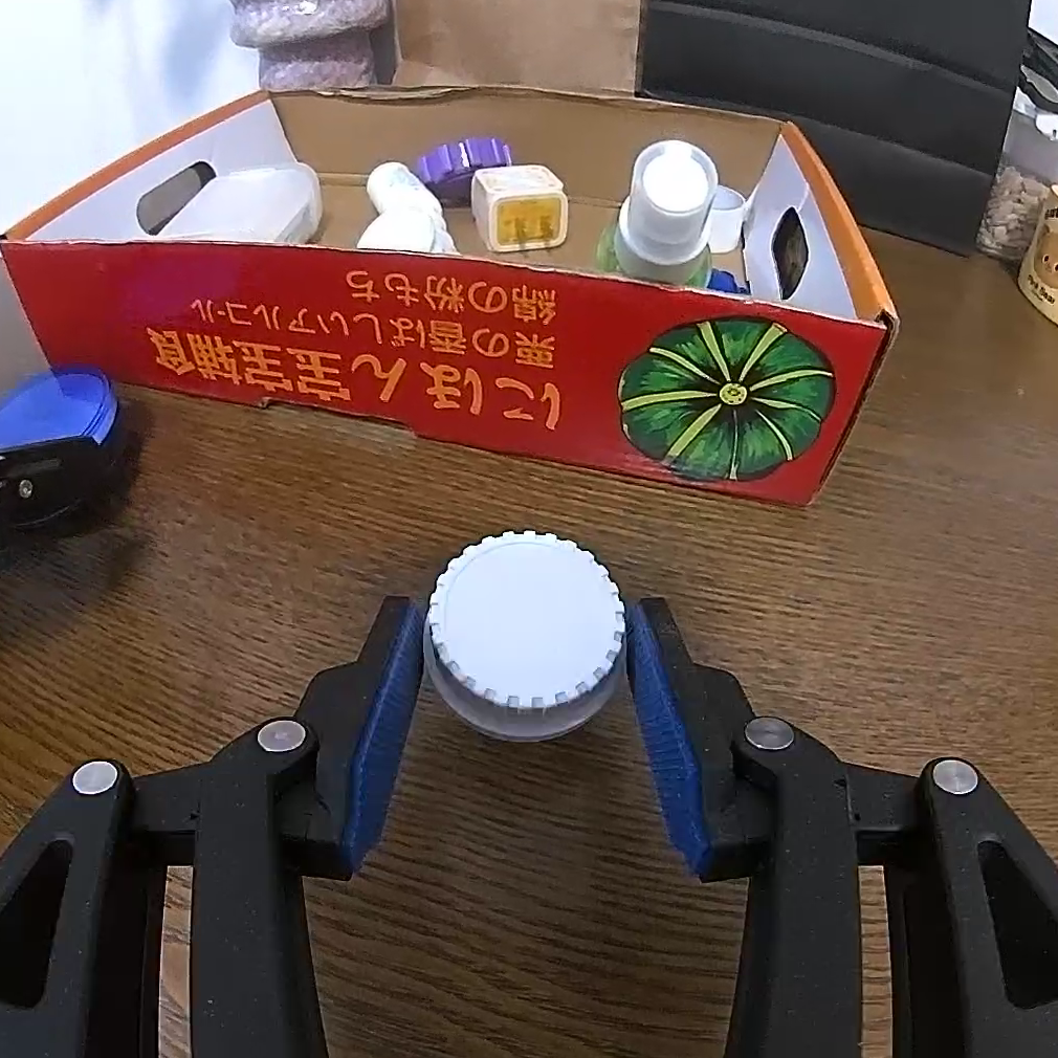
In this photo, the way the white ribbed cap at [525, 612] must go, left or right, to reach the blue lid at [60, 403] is left.
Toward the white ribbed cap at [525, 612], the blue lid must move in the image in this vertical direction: down.
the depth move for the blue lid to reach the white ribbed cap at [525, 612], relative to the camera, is closer
